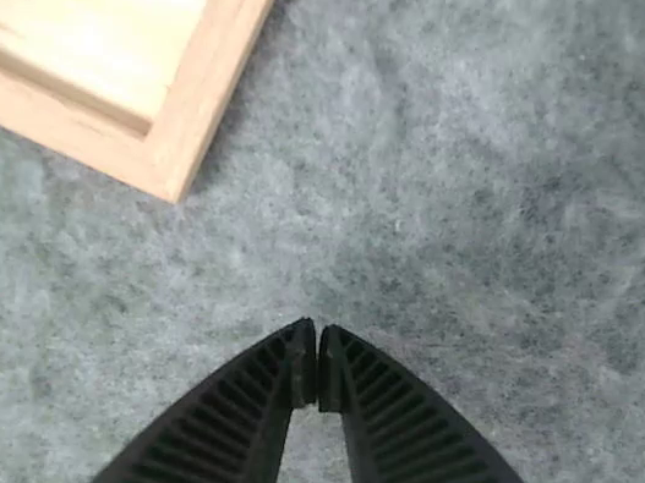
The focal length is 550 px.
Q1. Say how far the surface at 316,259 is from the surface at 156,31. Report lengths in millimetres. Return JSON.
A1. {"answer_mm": 60}

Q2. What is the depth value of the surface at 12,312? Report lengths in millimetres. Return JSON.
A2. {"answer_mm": 131}

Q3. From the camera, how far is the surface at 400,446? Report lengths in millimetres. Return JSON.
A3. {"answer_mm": 91}

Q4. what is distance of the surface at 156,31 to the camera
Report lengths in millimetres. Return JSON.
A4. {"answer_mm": 117}

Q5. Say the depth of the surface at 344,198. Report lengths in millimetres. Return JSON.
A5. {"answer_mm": 131}

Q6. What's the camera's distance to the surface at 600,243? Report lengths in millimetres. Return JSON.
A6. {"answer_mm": 135}

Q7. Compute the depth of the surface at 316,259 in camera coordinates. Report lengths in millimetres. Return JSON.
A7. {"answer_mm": 133}

